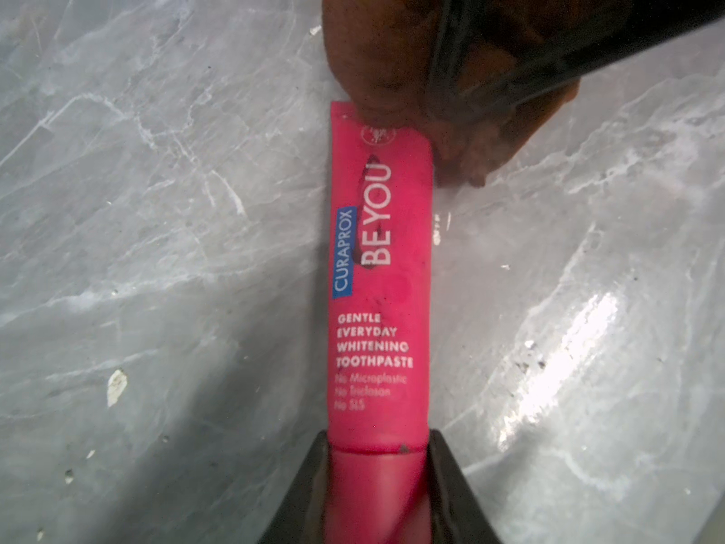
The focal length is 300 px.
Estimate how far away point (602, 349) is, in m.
0.111
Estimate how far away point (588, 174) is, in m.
0.125
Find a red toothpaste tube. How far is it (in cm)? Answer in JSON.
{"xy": [382, 159], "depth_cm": 10.6}
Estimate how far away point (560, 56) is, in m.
0.074
